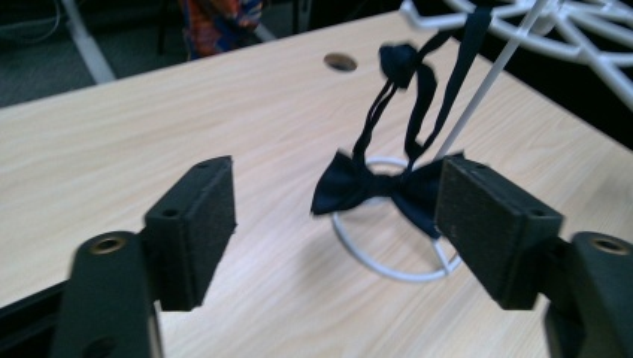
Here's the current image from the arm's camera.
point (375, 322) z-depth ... 24.9 cm
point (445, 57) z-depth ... 53.1 cm
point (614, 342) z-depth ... 4.7 cm
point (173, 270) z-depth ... 7.2 cm
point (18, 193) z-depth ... 26.3 cm
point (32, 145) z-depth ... 29.4 cm
